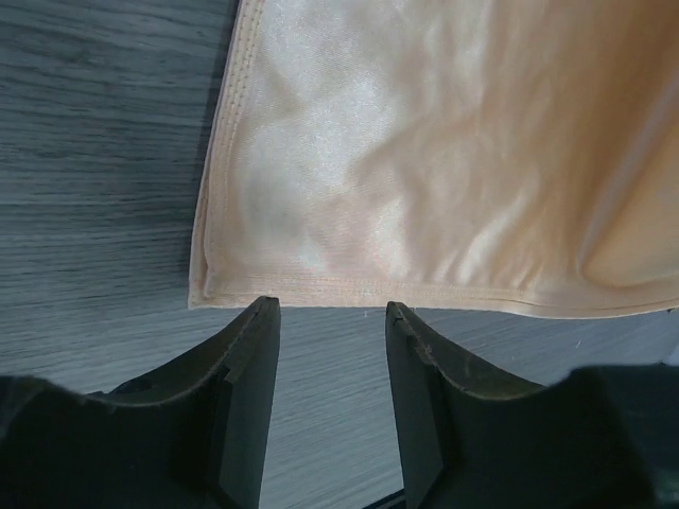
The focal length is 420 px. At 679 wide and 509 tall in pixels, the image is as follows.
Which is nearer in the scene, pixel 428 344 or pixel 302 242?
pixel 428 344

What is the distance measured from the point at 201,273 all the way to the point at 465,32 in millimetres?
142

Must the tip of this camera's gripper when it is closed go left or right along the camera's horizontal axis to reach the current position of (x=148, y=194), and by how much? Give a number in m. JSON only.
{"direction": "left", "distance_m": 0.058}

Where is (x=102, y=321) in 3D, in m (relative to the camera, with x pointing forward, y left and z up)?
(0.141, 0.081, -0.022)

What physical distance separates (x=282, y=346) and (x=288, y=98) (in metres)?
0.107

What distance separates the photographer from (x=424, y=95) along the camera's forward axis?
0.564ft

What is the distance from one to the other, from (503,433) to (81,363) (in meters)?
0.145

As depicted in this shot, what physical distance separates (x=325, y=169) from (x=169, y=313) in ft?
0.262

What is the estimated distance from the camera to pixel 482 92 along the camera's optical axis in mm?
188

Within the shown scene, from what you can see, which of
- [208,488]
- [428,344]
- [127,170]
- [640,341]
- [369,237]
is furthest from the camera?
[640,341]

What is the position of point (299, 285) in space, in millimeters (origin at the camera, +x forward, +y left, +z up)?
(180, 18, -13)

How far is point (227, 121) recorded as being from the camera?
134mm

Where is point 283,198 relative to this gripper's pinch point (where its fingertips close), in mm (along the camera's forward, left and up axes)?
(8, 18, 40)

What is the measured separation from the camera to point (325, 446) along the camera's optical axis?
0.244m

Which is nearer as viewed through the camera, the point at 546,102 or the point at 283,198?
the point at 283,198

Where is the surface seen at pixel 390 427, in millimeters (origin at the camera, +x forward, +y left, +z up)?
(274, -33, -113)

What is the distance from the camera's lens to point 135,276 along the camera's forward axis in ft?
0.461

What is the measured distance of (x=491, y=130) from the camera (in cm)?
20.3

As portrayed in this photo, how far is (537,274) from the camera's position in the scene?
0.289 meters

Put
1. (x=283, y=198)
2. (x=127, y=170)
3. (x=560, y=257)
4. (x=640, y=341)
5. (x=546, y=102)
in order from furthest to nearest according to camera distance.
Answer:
(x=640, y=341) → (x=560, y=257) → (x=546, y=102) → (x=283, y=198) → (x=127, y=170)

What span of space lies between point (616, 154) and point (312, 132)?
233 mm

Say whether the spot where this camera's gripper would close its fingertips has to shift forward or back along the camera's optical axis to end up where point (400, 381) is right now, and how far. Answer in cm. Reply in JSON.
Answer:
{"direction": "back", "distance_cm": 3.4}

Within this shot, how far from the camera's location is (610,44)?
0.731ft

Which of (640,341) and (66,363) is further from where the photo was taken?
(640,341)

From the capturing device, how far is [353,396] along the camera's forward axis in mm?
236

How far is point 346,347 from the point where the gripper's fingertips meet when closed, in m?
0.072

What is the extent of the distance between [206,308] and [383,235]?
0.085 meters
